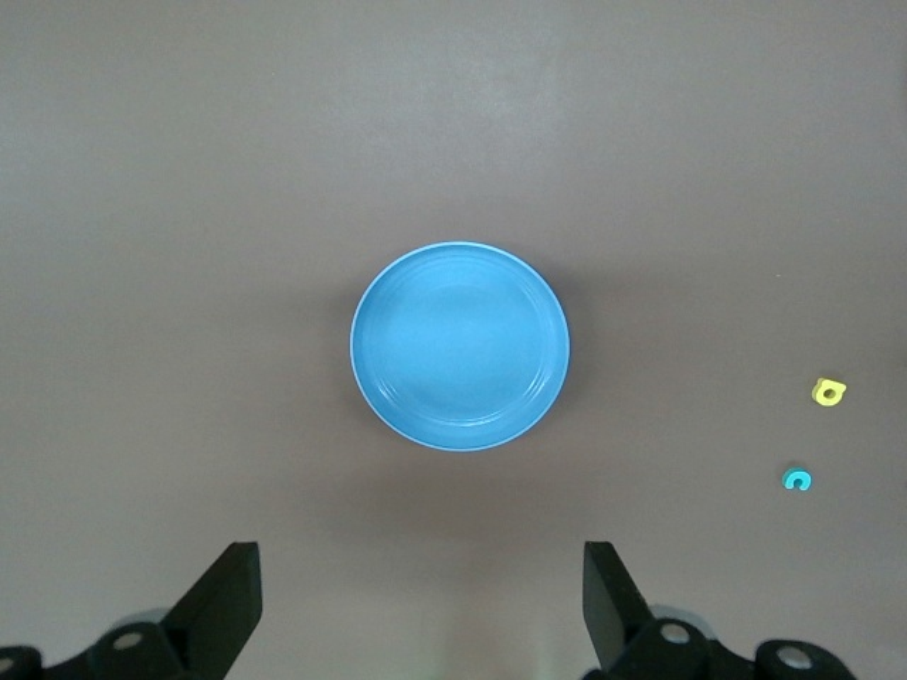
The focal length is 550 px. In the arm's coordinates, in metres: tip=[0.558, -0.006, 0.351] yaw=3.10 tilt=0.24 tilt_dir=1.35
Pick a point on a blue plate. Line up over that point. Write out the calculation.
Blue plate: at (459, 347)
Spot straight below the gripper: (462, 291)
Gap right in the image ≈ -0.003 m
Gap up in the image ≈ -0.053 m
Image right, in the arm's axes = (cos(yaw), sin(yaw)) = (cos(3.10), sin(3.10)) = (-0.999, 0.042)
Image up, in the arm's axes = (-sin(yaw), cos(yaw)) = (-0.042, -0.999)
Move = gap right × image right + gap up × image up = -0.003 × (-0.999, 0.042) + (-0.053) × (-0.042, -0.999) = (0.005, 0.053) m
Goal = tip + move = (0.558, -0.006) + (0.005, 0.053) = (0.563, 0.047) m
Length of the move = √(0.005² + 0.053²) = 0.053 m
Lined up before moving (within 0.02 m)? 0.053 ≥ 0.02, so no
